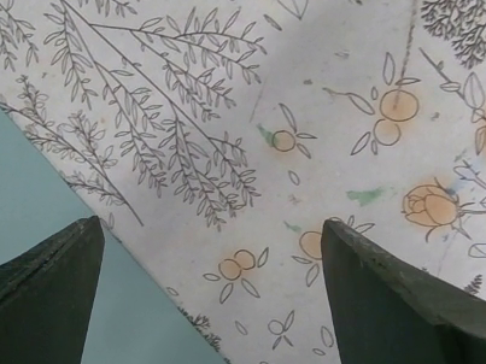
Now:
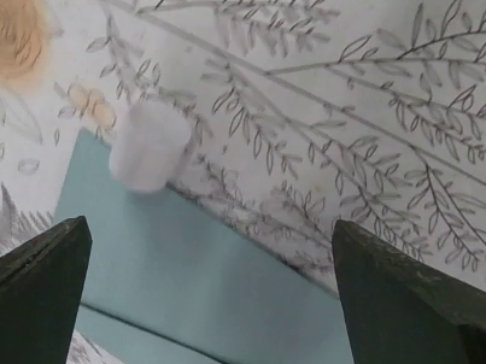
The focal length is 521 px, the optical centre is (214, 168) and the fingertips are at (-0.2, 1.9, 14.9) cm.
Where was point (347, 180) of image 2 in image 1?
[124, 117]
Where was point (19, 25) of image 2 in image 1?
out of view
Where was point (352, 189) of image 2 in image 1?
[126, 126]
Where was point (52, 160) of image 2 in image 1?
out of view
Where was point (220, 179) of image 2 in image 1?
[33, 98]
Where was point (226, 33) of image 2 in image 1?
out of view
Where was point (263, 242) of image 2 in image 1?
[51, 158]
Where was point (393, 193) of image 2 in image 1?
[152, 134]
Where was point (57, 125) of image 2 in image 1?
out of view
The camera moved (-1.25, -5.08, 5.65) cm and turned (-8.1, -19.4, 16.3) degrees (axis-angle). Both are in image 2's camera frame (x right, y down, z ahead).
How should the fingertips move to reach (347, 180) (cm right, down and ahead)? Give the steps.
In image 1: (124, 117)
Lens distortion: small
Corrected for the turn = (124, 117) rotated by (8.1, 19.4, -16.3) degrees = (278, 45)
Disparity in y = 45 − 180 = -135 px
Pixels from centre = 45 − 168 = -123 px
Depth = (focal length × move down − pixels from centre × move ahead) / disparity = (521 × (-5.08) − (-123) × 5.65) / (-135) = (-2646.68 − (-694.95)) / (-135) = -1951.73 / (-135) = 14.5 cm
Right of the camera = (x − centre x) × depth / focal length = (347 − 214) × 14.5 / 521 = 3.7 cm
Down from the camera = (y − centre y) × depth / focal length = (180 − 168) × 14.5 / 521 = 0.3 cm
From the fingertips = (right, down, depth) − fingertips = (3.7, 0.3, 14.5) − (-0.2, 1.9, 14.9) = (3.9, -1.6, -0.4) cm
Between the fingers? maybe
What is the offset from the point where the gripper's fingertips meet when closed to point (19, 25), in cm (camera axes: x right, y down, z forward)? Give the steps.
In image 1: out of view, so can't triangulate
Depth by eye ≈ 16.5 cm
Right of the camera = (x − centre x) × depth / focal length = (19 − 214) × 16.5 / 521 = -6.2 cm
Down from the camera = (y − centre y) × depth / focal length = (25 − 168) × 16.5 / 521 = -4.5 cm
From the fingertips = (right, down, depth) − fingertips = (-6.2, -4.5, 16.5) − (-0.2, 1.9, 14.9) = (-6.0, -6.4, 1.6) cm
Between the fingers? no
